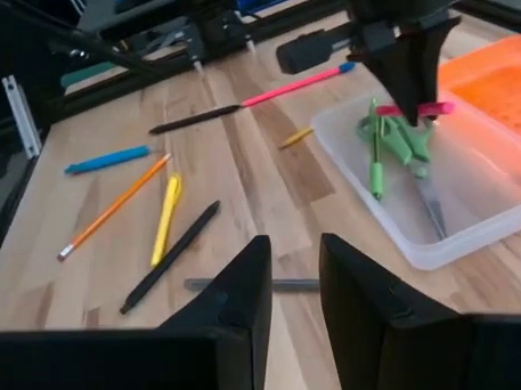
Question: In the wrist cam view, is the pink marker at <437, 108> up or down from where the gripper points, and by how much (inches)? Tell me briefly.
Answer: Just 0.5 inches up.

Question: In the wrist cam view, is the black pen at <153, 276> up or down from where the gripper points, and by how much (inches)? Tell me briefly.
Answer: Just 5.8 inches down.

Question: After going 18 inches forward, am I still short of the black pen at <153, 276>?
Answer: No

Question: Report the distance the pink marker at <437, 108> lies ahead of the fingertips along the gripper's heading. Answer in inches. Tell me briefly.
Answer: Estimated 7.5 inches.

Question: In this picture, how far from the camera is the yellow pen at <173, 184> (inches)? Tell me briefly.
Answer: The camera is 17.3 inches from the yellow pen at <173, 184>.

